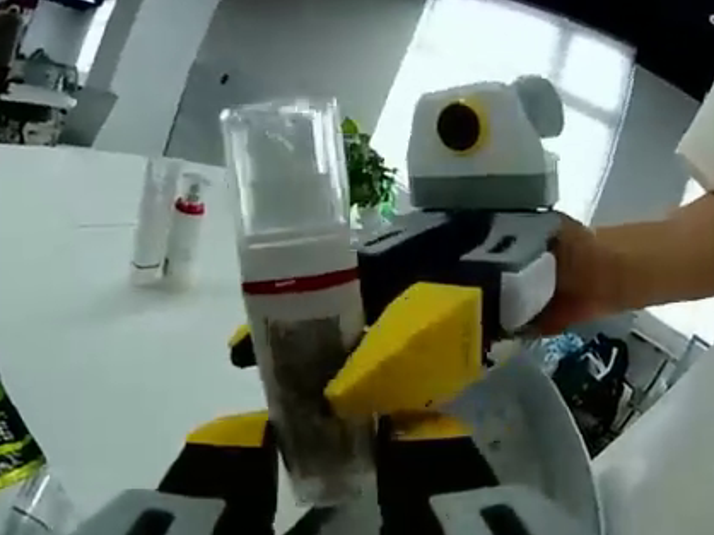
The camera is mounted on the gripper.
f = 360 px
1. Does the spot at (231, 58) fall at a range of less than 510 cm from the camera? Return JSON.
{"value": true}
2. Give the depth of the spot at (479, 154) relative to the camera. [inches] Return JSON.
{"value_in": 6.4}
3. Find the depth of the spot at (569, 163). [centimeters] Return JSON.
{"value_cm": 218.2}
